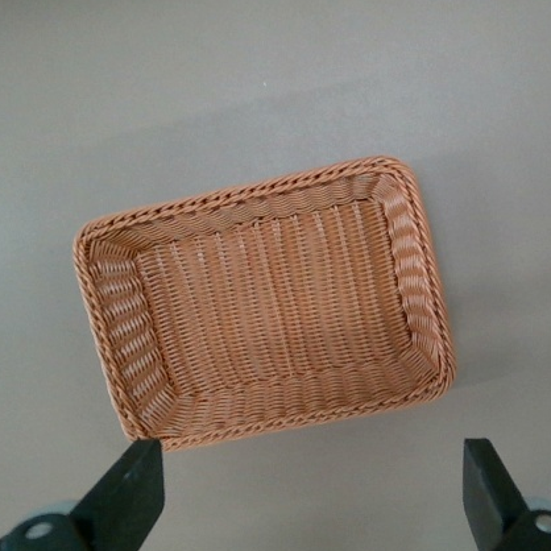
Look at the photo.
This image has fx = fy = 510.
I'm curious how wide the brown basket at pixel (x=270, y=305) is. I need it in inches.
9.4 in
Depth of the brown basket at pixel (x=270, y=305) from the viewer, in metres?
0.550 m
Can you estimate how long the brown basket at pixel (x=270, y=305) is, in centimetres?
33.9 cm
